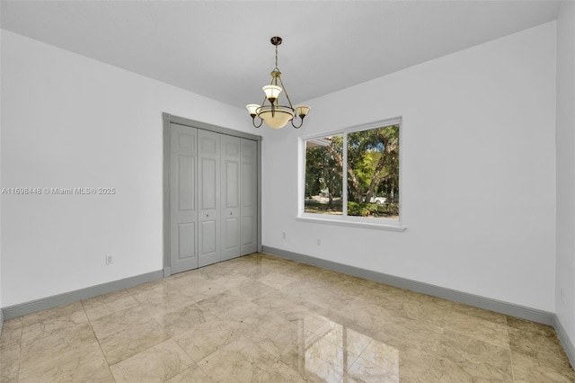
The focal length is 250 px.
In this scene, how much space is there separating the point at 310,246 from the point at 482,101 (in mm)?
3082

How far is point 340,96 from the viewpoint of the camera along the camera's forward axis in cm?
397

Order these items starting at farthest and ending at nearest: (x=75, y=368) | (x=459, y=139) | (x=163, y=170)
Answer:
(x=163, y=170) → (x=459, y=139) → (x=75, y=368)

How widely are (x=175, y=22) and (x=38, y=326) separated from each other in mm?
3205

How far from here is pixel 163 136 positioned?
3723 mm

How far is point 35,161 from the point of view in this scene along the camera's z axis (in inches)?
106

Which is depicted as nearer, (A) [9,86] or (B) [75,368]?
(B) [75,368]

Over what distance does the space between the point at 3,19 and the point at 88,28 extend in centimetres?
71

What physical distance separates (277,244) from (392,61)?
3564 millimetres

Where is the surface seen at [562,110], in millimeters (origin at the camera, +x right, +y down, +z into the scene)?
(2424, -716, 2199)

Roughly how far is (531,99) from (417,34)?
1.30m

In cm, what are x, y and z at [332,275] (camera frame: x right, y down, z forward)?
(69, 128, 380)

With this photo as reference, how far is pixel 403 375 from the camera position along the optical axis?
175 cm

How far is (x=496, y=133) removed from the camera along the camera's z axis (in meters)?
2.67

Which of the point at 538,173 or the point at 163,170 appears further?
the point at 163,170

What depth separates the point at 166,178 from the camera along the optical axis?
3.75 metres

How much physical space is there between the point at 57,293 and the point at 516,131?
17.2 feet

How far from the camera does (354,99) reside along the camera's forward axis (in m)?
3.79

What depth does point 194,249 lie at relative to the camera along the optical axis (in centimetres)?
412

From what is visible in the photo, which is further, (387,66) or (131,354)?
(387,66)

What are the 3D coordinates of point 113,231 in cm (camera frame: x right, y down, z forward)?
(-226, 52, 325)

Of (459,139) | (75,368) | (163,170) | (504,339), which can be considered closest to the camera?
(75,368)

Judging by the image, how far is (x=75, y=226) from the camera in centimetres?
295
